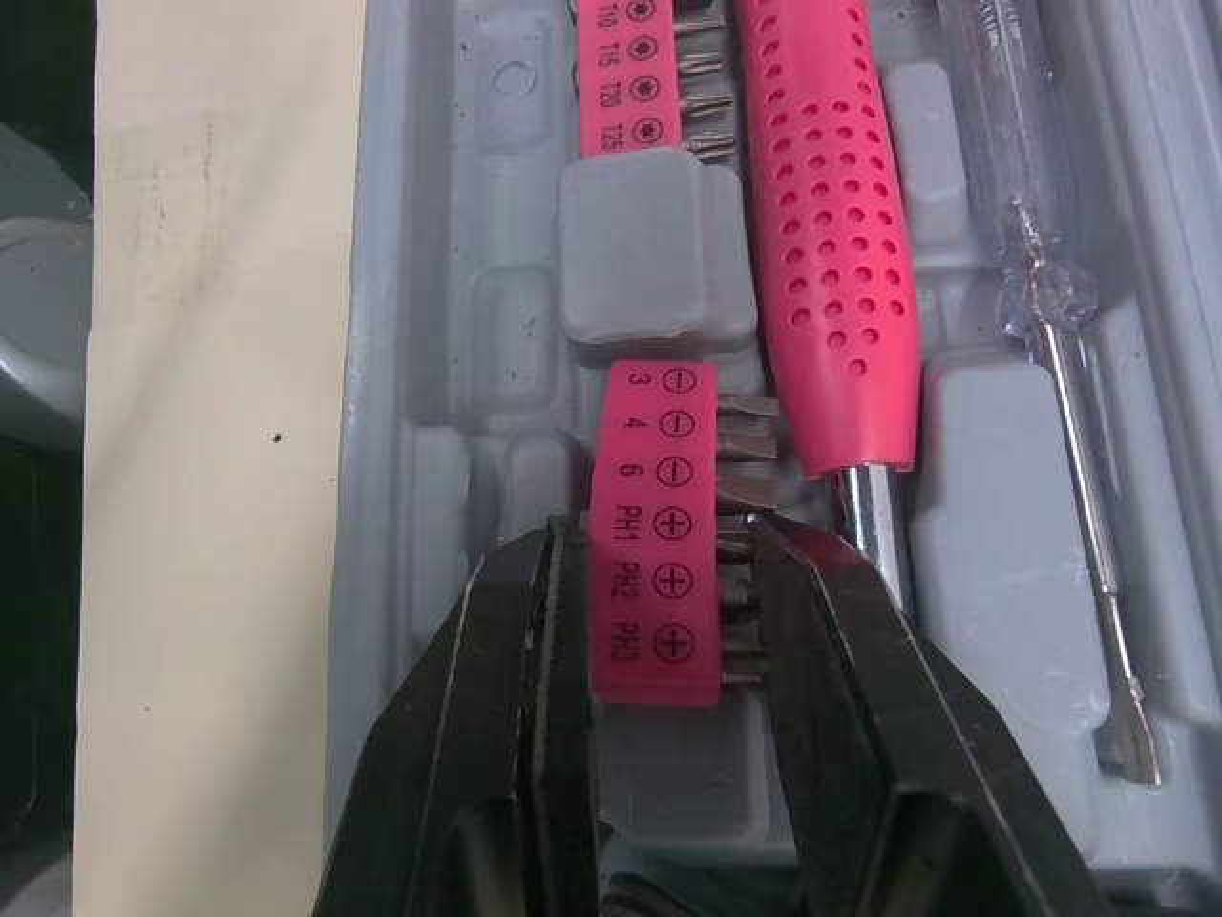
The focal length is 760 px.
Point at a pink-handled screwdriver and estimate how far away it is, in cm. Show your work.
Pixel: (837, 291)
Edge pixels: (764, 312), (915, 289)
Span in the image = √((915 − 764)² + (312 − 289)²) = 153 px
Actual span ≈ 2.1 cm
Distance = focal length × actual span / span in the image = 760 × 2.1 / 153 = 10.4 cm
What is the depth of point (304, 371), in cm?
13.4
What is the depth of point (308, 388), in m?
0.13
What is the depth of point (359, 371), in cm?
11.0
